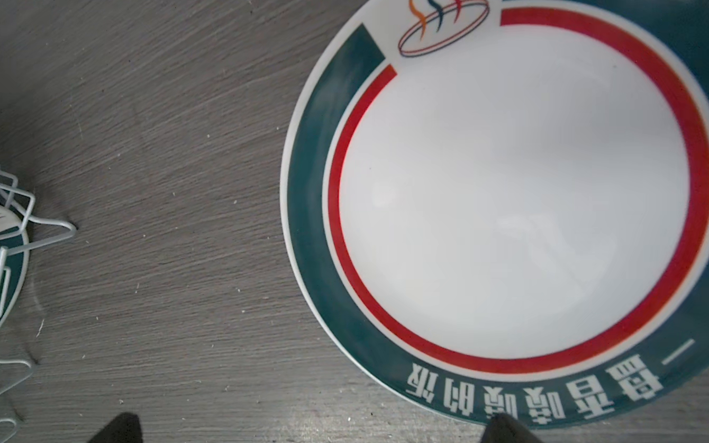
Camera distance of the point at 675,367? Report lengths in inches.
It's 5.9 inches away.
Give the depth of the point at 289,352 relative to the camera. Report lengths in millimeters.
The depth is 234 millimeters.
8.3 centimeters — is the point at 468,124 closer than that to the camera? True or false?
false
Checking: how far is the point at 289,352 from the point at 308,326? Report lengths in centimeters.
Roughly 2.4 centimeters.
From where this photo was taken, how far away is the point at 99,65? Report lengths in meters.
Somewhere near 0.257 meters.
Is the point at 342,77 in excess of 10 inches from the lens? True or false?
false
